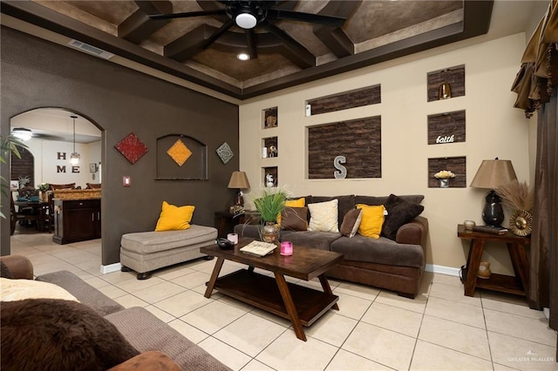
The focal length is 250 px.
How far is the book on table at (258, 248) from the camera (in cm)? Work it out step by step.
Opposite edges: (241, 247), (272, 252)
True size: about 30.1 cm
Apparent size = sqrt((272 - 241)^2 + (252 - 247)^2) = 31 px
Distance = focal length * true size / apparent size = 250 * 30.1 / 31 = 242.7 cm
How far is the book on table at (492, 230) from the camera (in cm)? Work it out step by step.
Opposite edges: (472, 227), (508, 232)
True size: about 37.3 cm
Apparent size = sqrt((508 - 472)^2 + (232 - 227)^2) = 36 px
Distance = focal length * true size / apparent size = 250 * 37.3 / 36 = 259.0 cm
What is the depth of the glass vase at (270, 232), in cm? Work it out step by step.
Opposite edges: (270, 221), (270, 242)
True size: about 22.1 cm
Apparent size = 242 - 221 = 21 px
Distance = focal length * true size / apparent size = 250 * 22.1 / 21 = 263.1 cm
